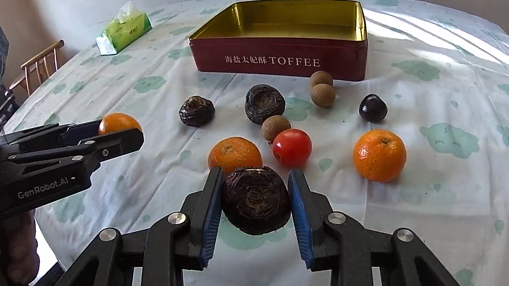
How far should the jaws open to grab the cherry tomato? ~30 millimetres
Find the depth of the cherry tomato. ~173 millimetres
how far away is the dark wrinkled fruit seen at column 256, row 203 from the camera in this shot ~100 millimetres
